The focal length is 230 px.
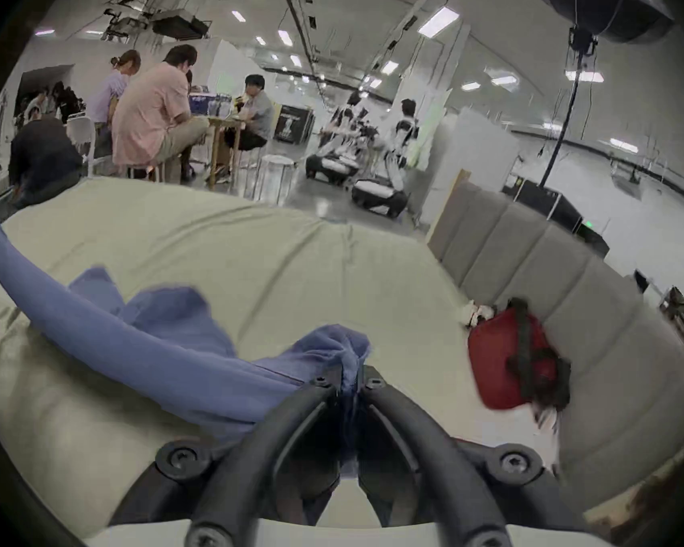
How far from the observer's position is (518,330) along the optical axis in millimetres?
356

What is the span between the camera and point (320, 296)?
46.2 centimetres

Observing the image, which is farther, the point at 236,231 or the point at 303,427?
the point at 236,231

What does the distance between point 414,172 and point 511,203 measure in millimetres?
2599

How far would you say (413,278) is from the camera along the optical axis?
2.081ft

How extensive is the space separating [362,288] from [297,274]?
154 mm

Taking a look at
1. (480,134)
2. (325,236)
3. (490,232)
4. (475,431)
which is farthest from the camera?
(480,134)

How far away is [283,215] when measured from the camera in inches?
28.59

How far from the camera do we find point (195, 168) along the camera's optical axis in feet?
6.823

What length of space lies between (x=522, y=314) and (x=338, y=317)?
15.19 inches

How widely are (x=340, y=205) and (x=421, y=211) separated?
1.071 meters

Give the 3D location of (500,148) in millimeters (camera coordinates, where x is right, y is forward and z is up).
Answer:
(2064, 2215, 1649)

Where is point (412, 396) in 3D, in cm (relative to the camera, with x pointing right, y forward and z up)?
(11.1, 32.3, -19.9)

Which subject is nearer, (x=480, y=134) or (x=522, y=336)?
(x=522, y=336)

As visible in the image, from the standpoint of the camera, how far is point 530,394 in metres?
0.283

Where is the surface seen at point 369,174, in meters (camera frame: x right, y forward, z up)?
(0.364, 2.918, 1.358)

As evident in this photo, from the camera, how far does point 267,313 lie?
38.4 cm

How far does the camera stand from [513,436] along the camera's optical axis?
264 millimetres

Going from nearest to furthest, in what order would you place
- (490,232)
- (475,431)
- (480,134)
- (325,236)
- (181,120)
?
(475,431) < (490,232) < (325,236) < (181,120) < (480,134)

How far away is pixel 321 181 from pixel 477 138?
7.537ft

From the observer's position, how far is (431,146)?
2367 mm

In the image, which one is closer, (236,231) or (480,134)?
(236,231)

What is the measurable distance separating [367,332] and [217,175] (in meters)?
2.403
